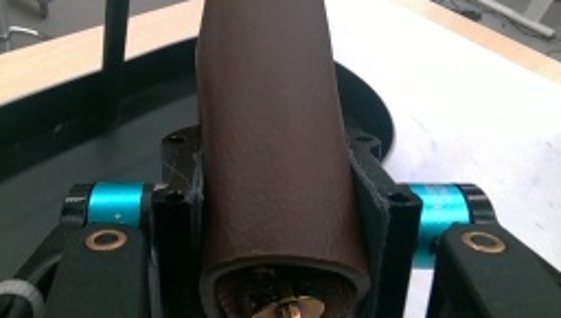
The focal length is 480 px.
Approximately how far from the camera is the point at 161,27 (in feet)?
1.361

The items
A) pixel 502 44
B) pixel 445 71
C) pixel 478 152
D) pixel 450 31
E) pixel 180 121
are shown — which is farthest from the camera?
pixel 502 44

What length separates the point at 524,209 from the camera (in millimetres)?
328

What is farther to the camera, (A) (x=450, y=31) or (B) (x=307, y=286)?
(A) (x=450, y=31)

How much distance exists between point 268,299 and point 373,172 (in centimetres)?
3.2

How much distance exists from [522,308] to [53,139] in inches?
9.79

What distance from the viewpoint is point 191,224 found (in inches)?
3.17

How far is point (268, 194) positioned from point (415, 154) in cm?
27.3

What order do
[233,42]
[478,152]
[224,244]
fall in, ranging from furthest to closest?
1. [478,152]
2. [233,42]
3. [224,244]

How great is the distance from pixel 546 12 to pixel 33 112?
3.080 metres

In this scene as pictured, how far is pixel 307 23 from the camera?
119 millimetres

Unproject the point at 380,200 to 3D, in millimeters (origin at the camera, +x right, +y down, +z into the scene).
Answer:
(17, 7, 85)

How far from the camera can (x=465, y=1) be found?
2663 mm

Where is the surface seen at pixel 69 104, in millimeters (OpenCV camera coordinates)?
(-120, -31, 258)

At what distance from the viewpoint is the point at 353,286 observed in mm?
86

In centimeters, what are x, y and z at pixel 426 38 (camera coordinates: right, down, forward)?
(14.3, -12.0, 49.5)

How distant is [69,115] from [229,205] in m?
0.212

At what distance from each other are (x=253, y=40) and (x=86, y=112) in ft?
0.640

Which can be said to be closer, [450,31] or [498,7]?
[450,31]

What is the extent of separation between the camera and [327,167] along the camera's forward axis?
0.301 ft

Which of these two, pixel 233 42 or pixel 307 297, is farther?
pixel 233 42

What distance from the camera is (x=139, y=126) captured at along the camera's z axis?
11.22 inches

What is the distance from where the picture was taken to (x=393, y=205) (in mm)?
82
